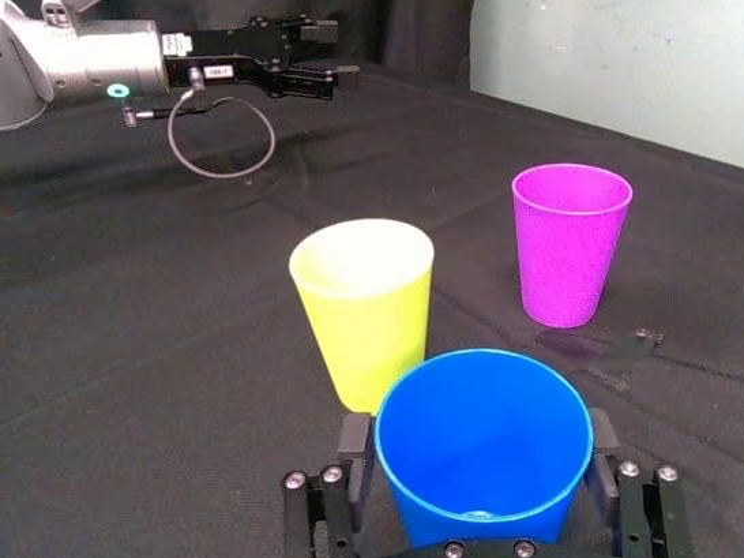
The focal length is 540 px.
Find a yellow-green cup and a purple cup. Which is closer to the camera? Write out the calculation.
Yellow-green cup: pixel (361, 273), depth ≈ 26.8 cm
Purple cup: pixel (549, 191), depth ≈ 32.4 cm
Compare the depths: 26.8 < 32.4
Closer: yellow-green cup
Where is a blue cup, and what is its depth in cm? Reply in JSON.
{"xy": [485, 434], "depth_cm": 18.6}
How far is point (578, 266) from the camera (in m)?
0.28
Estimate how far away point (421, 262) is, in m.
0.24
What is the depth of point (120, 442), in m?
0.26
